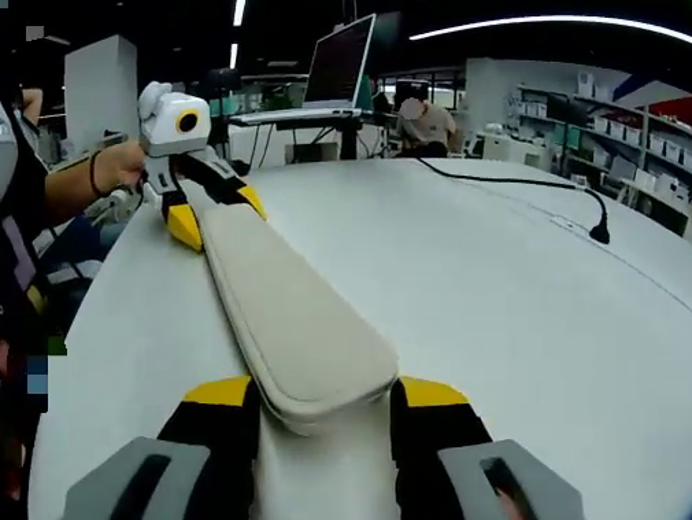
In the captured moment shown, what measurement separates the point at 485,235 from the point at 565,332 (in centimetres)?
16.1

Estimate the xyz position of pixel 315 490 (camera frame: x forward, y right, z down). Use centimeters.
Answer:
(8.4, -1.0, 8.8)

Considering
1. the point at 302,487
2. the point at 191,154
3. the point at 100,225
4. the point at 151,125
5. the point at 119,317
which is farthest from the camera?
the point at 100,225

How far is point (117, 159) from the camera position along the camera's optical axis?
252 millimetres

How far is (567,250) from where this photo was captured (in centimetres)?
27.2

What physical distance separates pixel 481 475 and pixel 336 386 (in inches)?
2.46

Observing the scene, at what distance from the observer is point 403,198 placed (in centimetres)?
40.1

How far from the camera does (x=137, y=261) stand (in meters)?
0.22

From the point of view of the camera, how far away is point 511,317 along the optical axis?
0.576 ft

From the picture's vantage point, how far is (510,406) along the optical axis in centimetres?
11.4

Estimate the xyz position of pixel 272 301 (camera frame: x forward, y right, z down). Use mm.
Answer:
(145, -38, 21)

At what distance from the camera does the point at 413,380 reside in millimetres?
103

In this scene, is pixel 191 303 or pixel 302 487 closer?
pixel 302 487

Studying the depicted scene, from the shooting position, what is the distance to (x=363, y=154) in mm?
2030

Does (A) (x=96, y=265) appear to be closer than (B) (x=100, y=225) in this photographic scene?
Yes

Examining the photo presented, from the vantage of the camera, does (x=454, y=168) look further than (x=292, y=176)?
Yes

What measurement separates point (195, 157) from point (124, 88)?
527.8 centimetres

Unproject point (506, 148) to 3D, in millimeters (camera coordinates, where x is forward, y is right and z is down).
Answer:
(2700, 1813, -1212)

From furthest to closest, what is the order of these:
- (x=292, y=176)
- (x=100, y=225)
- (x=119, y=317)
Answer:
(x=100, y=225) > (x=292, y=176) > (x=119, y=317)

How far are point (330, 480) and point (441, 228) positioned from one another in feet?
0.90

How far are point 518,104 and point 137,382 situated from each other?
5867mm

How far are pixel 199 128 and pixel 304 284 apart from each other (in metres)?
0.24

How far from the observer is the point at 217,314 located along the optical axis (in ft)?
0.56
